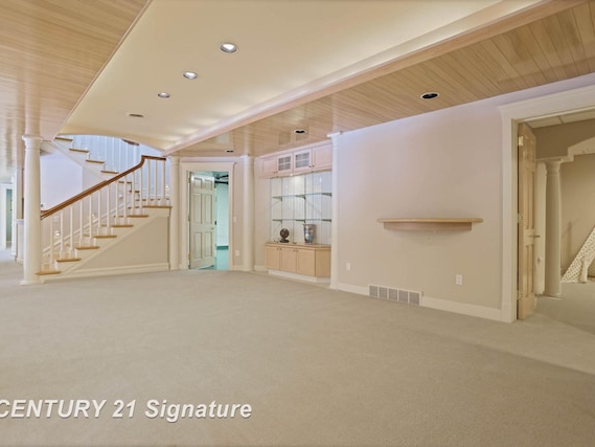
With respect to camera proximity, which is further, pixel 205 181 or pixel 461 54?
pixel 205 181

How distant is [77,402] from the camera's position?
1964 mm

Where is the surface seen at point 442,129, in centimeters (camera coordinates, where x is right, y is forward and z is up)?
(176, 419, 114)

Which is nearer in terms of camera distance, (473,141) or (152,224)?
(473,141)

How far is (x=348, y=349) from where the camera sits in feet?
9.19

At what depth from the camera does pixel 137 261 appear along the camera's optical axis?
273 inches

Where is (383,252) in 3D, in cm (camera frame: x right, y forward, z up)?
(119, 480, -40)

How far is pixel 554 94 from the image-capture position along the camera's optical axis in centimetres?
335

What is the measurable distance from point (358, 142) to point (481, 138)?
67.9 inches

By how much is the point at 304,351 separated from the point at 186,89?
353 centimetres

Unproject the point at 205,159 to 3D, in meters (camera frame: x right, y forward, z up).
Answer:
(-1.98, 7.46, 1.37)

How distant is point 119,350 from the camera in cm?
276

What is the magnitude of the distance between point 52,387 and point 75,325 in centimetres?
146

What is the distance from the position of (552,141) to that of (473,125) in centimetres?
169

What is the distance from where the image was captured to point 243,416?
6.09 ft

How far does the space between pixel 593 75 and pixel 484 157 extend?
1.12 m

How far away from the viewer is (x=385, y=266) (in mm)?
4768

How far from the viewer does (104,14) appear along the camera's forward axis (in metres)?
2.34

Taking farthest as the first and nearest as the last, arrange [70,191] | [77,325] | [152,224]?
[70,191], [152,224], [77,325]

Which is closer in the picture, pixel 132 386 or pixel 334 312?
pixel 132 386

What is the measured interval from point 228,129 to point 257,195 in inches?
89.2

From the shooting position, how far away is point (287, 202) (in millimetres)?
7079

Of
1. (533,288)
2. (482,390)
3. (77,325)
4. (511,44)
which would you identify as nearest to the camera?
(482,390)
